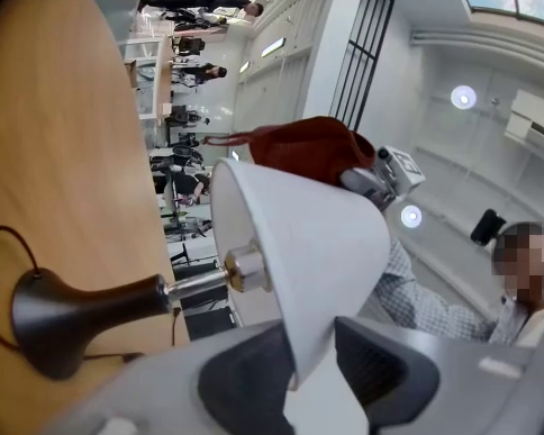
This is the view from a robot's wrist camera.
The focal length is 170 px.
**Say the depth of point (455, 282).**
It's roughly 236.4 cm from the lens.

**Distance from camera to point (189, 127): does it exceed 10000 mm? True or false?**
false

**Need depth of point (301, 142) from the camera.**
Looks like 17.4 cm.

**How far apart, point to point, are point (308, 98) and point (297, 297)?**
Looks like 282.2 cm.

